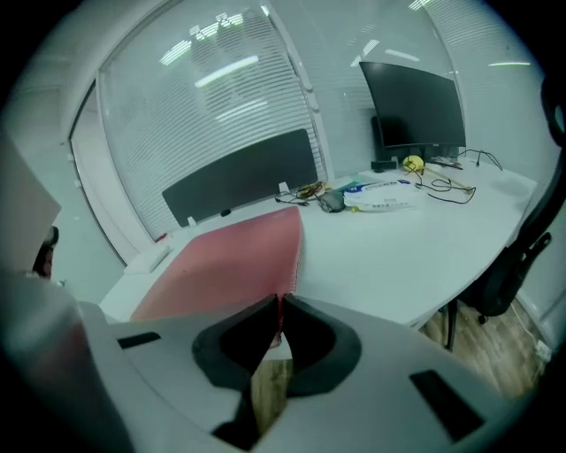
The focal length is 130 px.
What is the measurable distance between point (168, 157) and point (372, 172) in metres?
0.962

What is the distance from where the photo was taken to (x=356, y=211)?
0.285 m

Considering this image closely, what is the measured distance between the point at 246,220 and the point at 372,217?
36.4 centimetres

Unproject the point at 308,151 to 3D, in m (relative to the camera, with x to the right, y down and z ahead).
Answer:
(0.104, -0.317, 0.502)

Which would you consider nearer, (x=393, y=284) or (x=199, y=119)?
(x=393, y=284)

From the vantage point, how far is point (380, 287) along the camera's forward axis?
133 mm

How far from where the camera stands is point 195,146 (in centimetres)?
51.4

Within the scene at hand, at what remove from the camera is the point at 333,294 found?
0.149 meters

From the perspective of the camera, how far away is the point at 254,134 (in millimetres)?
508

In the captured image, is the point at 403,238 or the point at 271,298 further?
the point at 403,238

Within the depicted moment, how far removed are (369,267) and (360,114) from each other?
0.670 meters

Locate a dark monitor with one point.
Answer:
[416, 106]

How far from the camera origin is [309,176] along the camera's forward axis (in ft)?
1.820

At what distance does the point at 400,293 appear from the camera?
0.378 ft

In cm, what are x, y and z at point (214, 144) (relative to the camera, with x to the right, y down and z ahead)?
(-31.7, -38.8, 51.9)

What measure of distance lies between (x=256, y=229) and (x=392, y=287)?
1.010 feet

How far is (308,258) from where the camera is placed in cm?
21.5

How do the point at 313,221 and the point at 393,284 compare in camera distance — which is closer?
the point at 393,284
